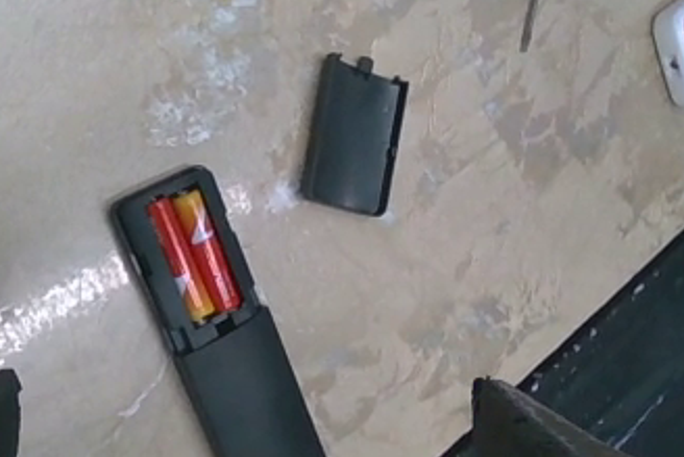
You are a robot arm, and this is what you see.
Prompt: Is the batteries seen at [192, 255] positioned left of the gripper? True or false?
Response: true

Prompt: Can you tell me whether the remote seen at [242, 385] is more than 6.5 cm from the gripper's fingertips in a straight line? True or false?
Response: true

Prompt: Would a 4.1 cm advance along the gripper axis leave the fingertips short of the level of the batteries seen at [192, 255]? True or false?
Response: true

